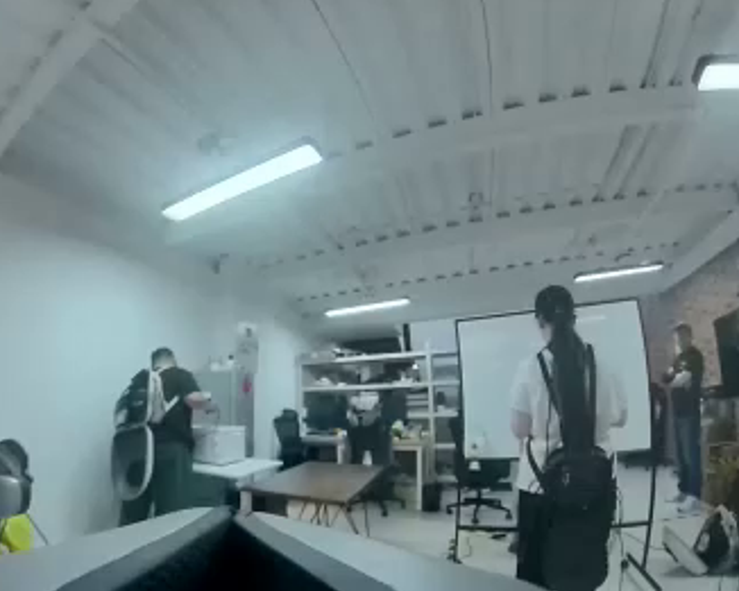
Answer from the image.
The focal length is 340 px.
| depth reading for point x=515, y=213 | 13.8 feet |
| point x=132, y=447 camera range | 5.9 feet |
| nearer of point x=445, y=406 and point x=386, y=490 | point x=386, y=490 |
